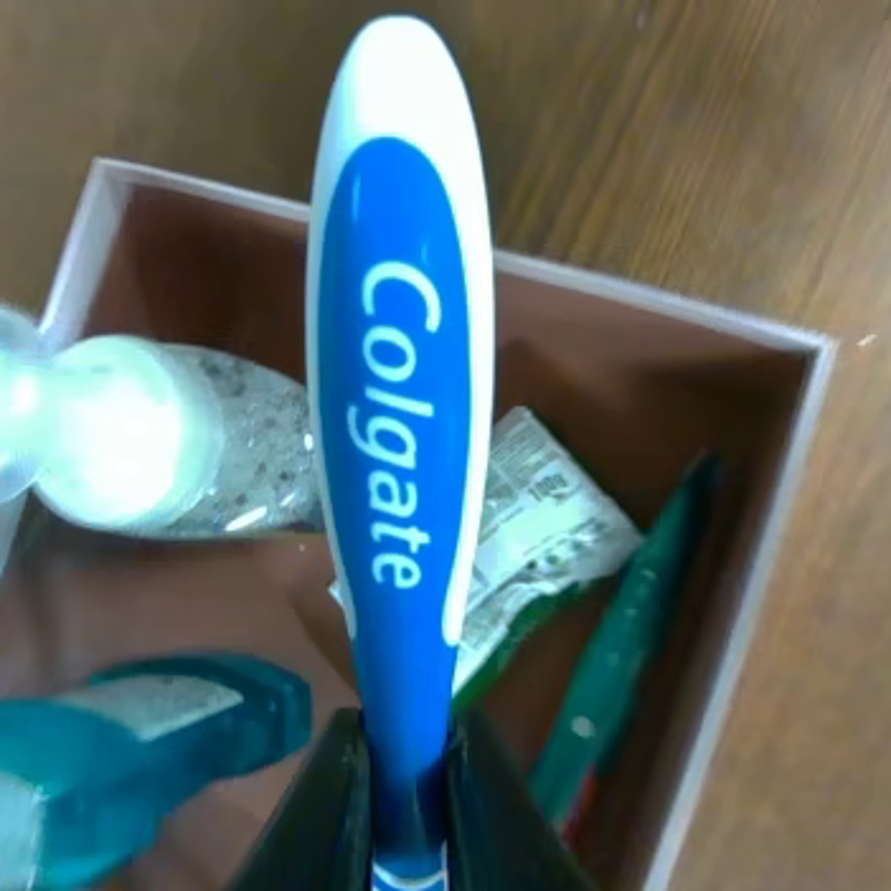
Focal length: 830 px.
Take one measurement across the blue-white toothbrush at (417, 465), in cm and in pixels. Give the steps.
Actual span ≈ 1.4 cm
Edges: (323, 465), (483, 465)
Apparent span = 483 − 323 = 160 px
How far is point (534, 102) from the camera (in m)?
0.29
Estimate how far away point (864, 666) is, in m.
0.25
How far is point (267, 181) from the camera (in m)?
0.31
